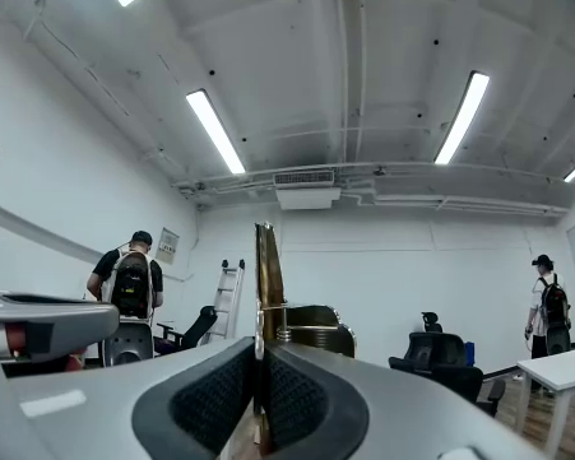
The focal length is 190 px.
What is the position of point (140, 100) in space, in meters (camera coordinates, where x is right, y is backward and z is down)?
(-0.610, -0.607, -0.590)

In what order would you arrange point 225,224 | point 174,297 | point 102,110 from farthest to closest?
point 225,224 → point 174,297 → point 102,110

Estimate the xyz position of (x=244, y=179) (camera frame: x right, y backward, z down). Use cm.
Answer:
(-24.4, -106.9, -29.7)

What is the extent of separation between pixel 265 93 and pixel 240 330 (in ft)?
3.802

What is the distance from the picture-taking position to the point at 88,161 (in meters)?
0.512

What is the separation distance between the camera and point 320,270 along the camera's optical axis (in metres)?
1.036

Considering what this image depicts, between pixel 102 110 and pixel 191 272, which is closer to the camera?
pixel 102 110

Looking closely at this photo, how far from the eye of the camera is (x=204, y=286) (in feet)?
3.471

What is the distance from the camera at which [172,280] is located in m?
0.989

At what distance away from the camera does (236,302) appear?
0.987 m

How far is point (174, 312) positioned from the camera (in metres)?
0.966

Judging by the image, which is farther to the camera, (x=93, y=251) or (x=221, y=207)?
(x=221, y=207)

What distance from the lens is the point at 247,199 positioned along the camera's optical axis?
1241 mm

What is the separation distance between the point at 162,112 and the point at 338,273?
117.7cm

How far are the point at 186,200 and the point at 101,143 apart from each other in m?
0.622

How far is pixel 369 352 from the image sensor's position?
824 millimetres

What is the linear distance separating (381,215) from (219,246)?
1018 millimetres

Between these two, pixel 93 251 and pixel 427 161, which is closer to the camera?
pixel 93 251

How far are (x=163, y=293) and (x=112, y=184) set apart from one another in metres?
0.645

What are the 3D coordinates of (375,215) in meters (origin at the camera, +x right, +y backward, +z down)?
(0.529, -1.128, -0.088)

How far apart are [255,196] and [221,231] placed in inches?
12.66

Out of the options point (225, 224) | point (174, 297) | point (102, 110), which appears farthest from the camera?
point (225, 224)

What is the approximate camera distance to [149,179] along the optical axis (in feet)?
2.759
